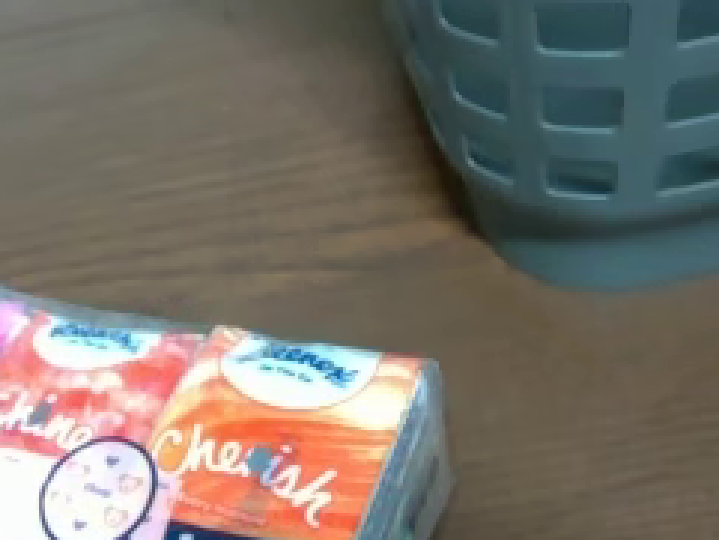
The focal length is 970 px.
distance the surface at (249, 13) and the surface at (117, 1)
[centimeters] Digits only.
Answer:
7.6
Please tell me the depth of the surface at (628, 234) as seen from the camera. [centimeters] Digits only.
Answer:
28.3
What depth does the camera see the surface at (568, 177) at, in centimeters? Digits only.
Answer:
27.1
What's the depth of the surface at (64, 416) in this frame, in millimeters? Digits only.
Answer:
216
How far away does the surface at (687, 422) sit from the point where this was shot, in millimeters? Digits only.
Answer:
265
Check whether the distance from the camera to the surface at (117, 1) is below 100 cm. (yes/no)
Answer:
Yes.
